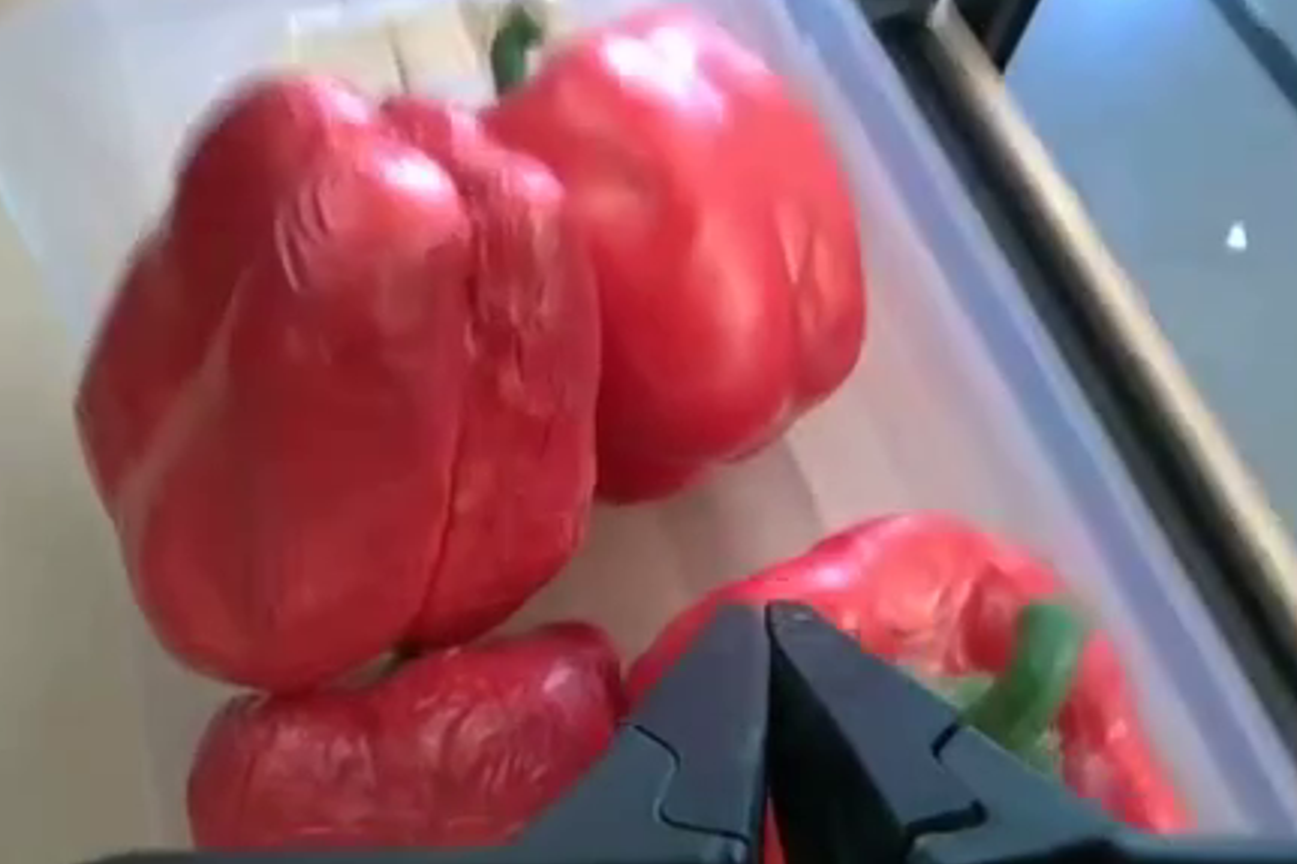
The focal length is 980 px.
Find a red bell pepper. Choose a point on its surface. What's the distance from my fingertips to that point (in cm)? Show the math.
Where the fingertips would meet: at (782, 647), depth ≈ 10.9 cm
Red bell pepper: at (678, 139), depth ≈ 15.2 cm
Ahead = object depth - fingertip depth = 15.2 - 10.9 = 4.3 cm
Right of the fingertips ≈ -1.2 cm
Down from the fingertips ≈ -7.1 cm
Distance = √(ahead² + right² + down²) = √(4.3² + (-1.2)² + (-7.1)²) = 8.4 cm
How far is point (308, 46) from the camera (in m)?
0.255
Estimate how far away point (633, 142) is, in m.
0.150
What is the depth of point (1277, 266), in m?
1.408
